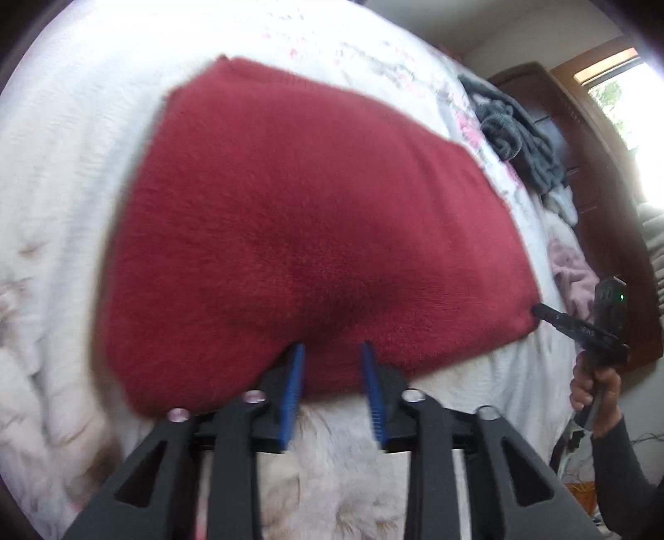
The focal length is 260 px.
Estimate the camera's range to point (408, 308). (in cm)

Its depth is about 15.0 centimeters.

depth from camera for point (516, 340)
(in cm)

Maybe 25.0 centimeters.

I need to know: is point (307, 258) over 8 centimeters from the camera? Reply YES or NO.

YES

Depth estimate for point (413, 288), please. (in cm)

15.3 centimeters.

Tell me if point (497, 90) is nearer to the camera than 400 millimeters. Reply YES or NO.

NO

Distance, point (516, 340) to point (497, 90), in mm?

Estimated: 935 millimeters.

